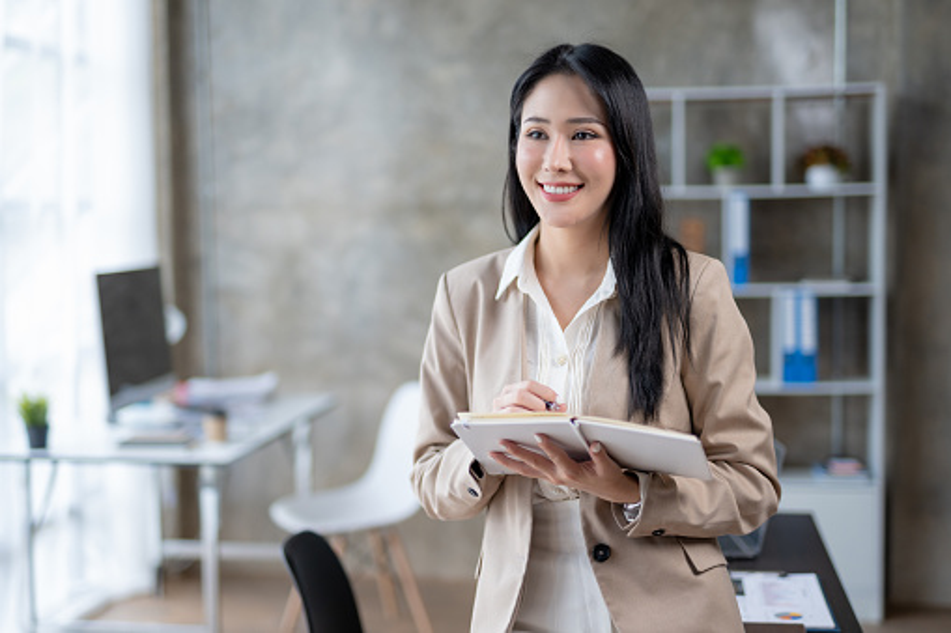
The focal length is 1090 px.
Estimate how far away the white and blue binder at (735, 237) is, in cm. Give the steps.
Endpoints: (736, 191), (736, 284)
Actual size ≈ 36.8 cm
Apparent size = 284 - 191 = 93 px
Distance = focal length * actual size / apparent size = 1090 * 36.8 / 93 = 431.3 cm
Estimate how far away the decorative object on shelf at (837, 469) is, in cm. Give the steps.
Endpoints: (812, 468), (865, 468)
Actual size ≈ 21.4 cm
Apparent size = 865 - 812 = 53 px
Distance = focal length * actual size / apparent size = 1090 * 21.4 / 53 = 440.1 cm
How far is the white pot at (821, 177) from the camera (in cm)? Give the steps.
Endpoints: (804, 176), (843, 176)
Actual size ≈ 15.1 cm
Apparent size = 843 - 804 = 39 px
Distance = focal length * actual size / apparent size = 1090 * 15.1 / 39 = 422.0 cm
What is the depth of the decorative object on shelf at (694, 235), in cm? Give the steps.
Endpoints: (692, 217), (692, 251)
Actual size ≈ 13.9 cm
Apparent size = 251 - 217 = 34 px
Distance = focal length * actual size / apparent size = 1090 * 13.9 / 34 = 445.6 cm
